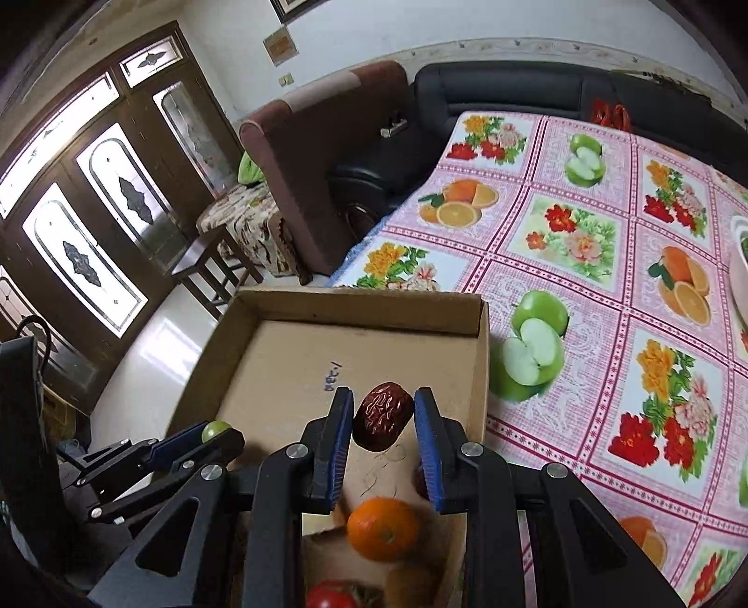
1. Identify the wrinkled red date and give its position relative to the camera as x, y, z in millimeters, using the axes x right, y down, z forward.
1, 39, 116
